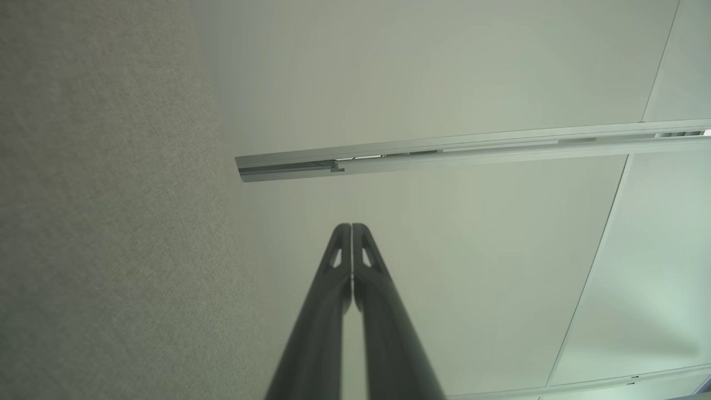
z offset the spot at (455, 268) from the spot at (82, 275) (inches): 27
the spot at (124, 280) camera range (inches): 6
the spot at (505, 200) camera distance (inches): 29
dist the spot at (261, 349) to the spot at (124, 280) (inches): 11
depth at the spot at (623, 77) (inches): 24
